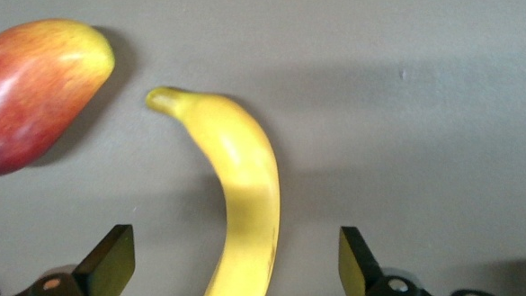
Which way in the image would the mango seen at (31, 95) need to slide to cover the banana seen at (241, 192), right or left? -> right
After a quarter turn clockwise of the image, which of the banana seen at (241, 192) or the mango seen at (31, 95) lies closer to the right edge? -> the mango
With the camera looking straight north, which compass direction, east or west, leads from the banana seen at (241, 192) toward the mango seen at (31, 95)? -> west
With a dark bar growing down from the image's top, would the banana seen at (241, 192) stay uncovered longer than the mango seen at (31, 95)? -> yes
